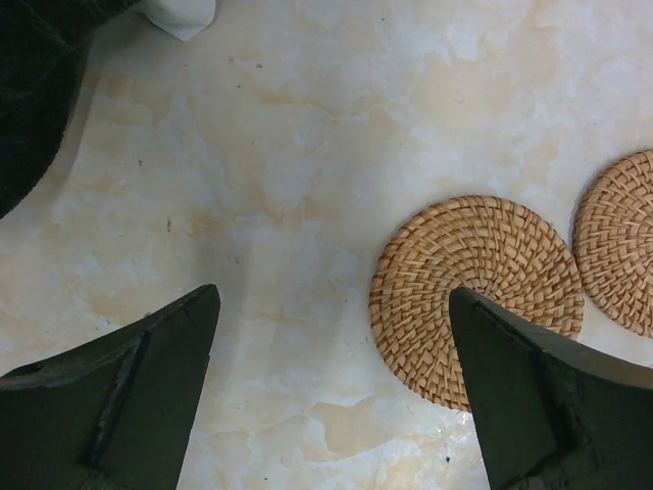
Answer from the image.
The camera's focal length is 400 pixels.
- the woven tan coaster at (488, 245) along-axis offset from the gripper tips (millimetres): 46
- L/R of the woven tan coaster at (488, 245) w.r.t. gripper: right
